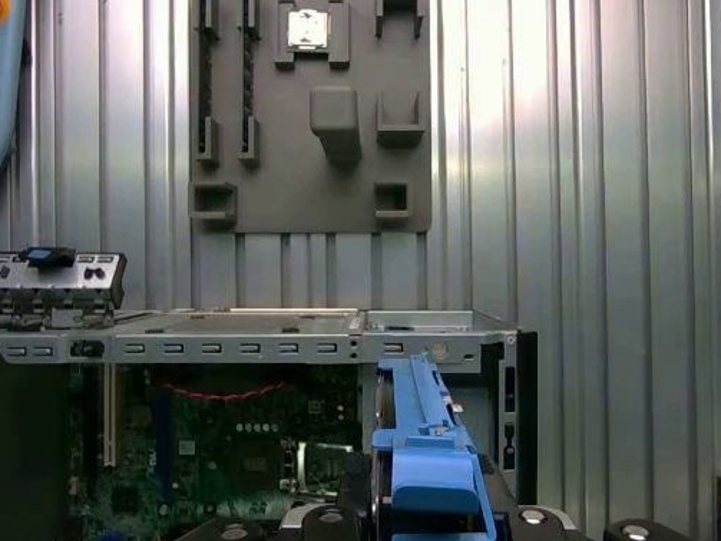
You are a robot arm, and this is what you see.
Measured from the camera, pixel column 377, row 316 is 0.485m away.
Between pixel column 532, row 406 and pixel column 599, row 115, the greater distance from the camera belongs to pixel column 599, row 115.
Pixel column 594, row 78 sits 0.495m from the camera.
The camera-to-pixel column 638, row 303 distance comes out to 0.493m.
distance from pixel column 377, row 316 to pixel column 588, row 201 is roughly 0.213m
